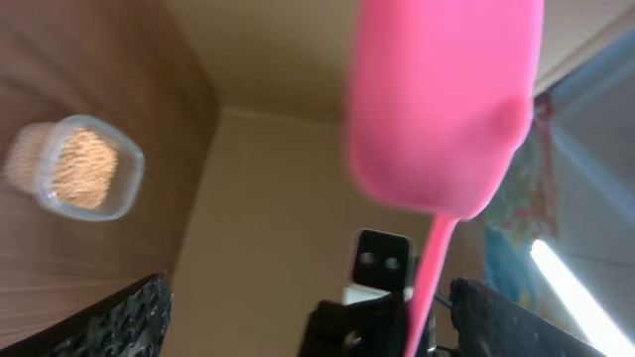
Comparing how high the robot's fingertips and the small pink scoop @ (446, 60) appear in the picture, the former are lower.
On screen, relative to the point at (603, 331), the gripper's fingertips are higher.
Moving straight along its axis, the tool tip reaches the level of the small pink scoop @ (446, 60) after 0.033 metres.
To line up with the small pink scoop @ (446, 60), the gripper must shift right.
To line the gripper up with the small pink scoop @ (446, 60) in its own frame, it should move 0.040 metres right and 0.062 metres up.
